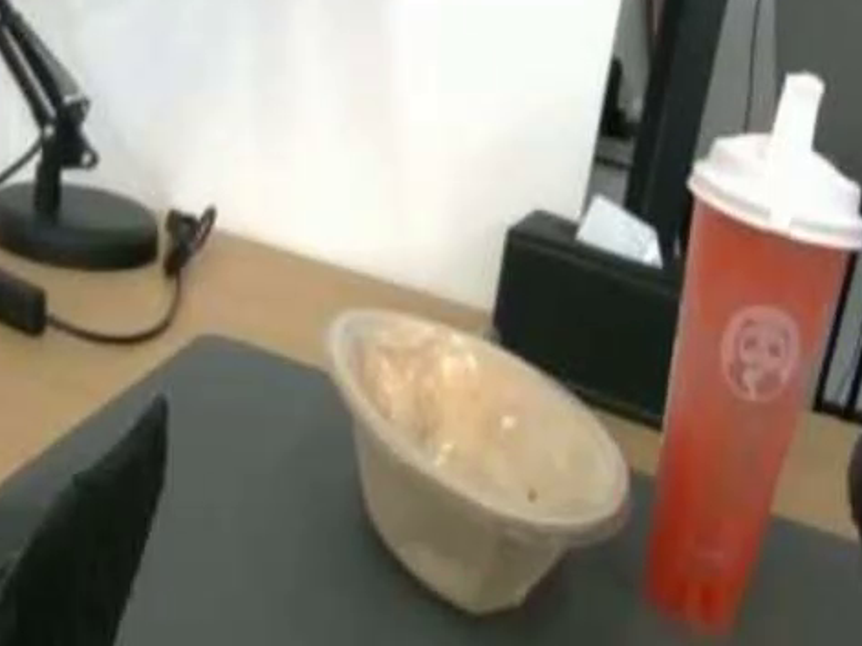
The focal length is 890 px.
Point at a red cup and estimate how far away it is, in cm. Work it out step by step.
Position in the image: (776, 233)
Opposite edges: (675, 343), (817, 361)
Span in the image = √((817 - 675)² + (361 - 343)²) = 143 px
Physical span ≈ 7.0 cm
Distance from the camera = focal length × physical span / span in the image = 890 × 7.0 / 143 = 43.6 cm
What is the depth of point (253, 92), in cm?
93.6
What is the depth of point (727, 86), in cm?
276.8
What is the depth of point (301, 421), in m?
0.599
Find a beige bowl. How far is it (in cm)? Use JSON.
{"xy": [544, 474], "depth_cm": 50.6}
